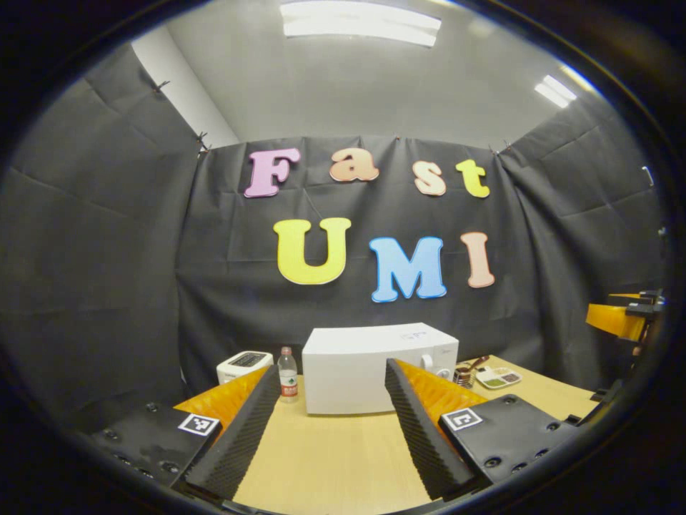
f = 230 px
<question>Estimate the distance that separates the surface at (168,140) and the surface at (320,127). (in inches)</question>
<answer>78.8</answer>
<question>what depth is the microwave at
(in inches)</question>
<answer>21.2</answer>
